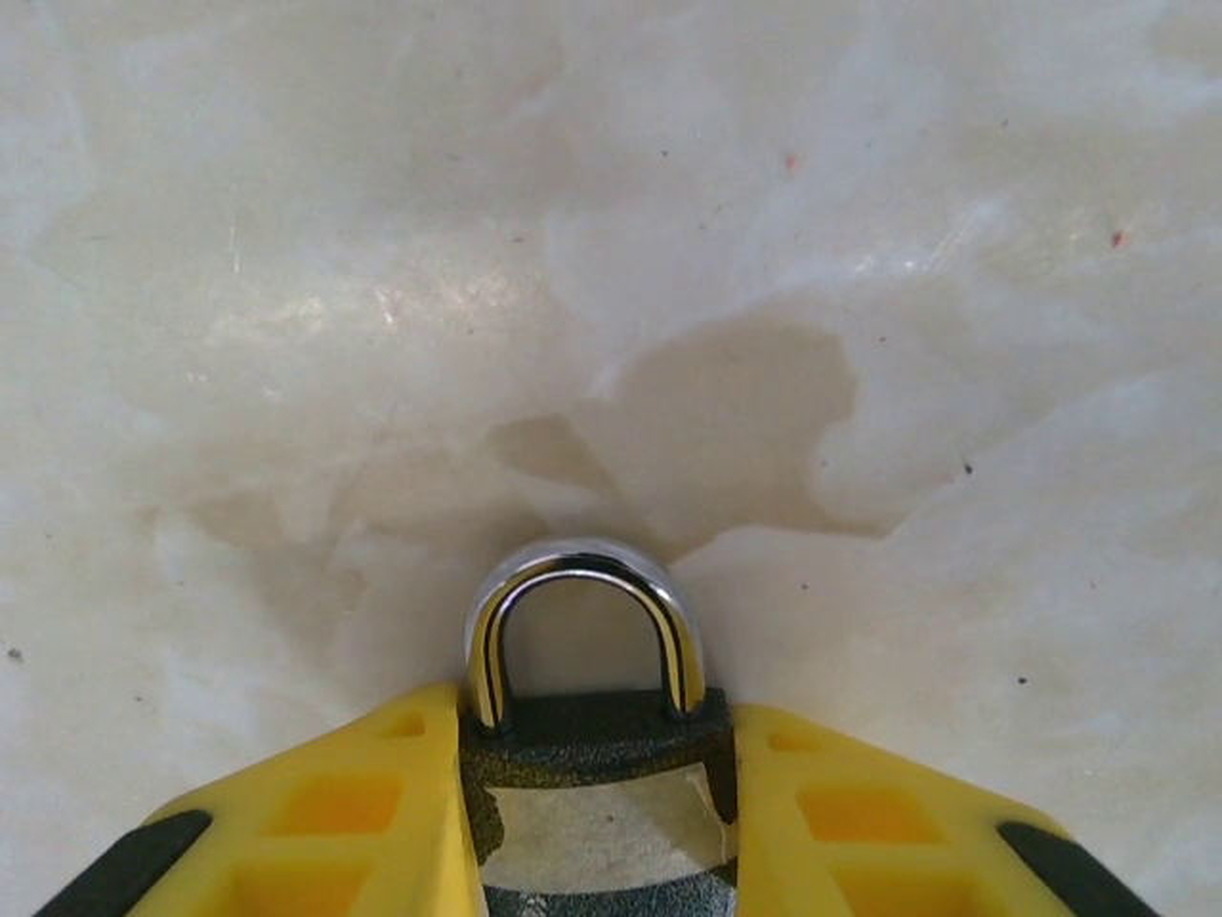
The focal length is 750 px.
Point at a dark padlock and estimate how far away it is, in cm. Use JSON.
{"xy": [600, 797], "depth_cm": 8.4}
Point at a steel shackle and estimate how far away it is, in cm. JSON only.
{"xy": [608, 562], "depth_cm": 8.3}
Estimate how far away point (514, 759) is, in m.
0.08
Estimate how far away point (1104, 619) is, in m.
0.09
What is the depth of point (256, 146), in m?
0.07
